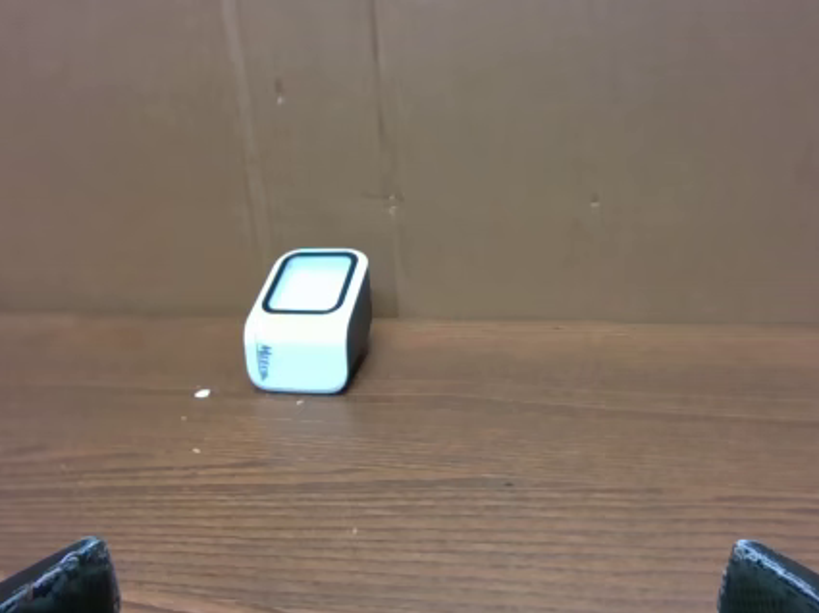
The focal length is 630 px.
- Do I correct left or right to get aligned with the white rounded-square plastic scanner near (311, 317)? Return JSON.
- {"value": "left"}
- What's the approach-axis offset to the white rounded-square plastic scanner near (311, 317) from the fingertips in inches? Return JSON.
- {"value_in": 16.2}
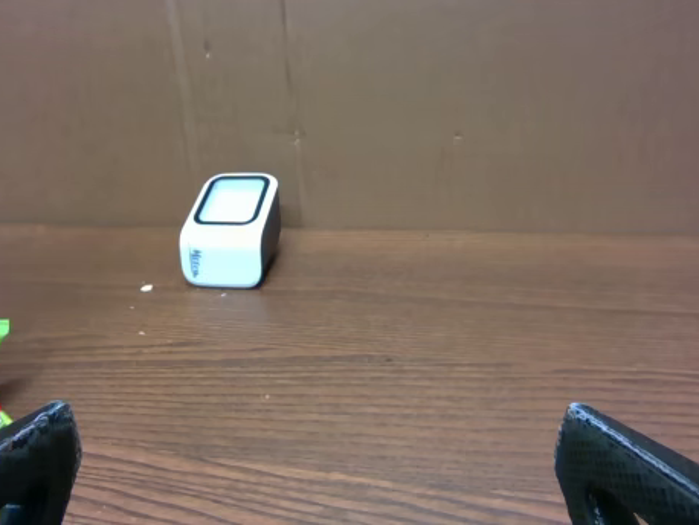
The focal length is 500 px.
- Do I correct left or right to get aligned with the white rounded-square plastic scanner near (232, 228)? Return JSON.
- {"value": "left"}
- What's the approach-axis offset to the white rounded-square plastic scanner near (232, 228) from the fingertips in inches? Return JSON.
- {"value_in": 16.1}
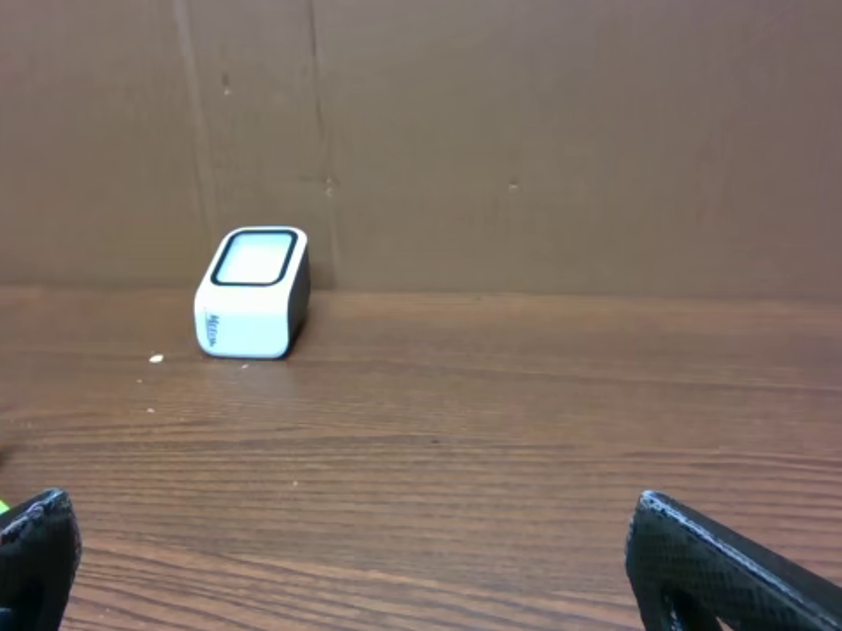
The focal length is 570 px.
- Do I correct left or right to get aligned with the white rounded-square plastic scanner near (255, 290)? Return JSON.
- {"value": "left"}
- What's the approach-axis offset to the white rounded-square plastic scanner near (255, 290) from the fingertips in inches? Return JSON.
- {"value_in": 16.1}
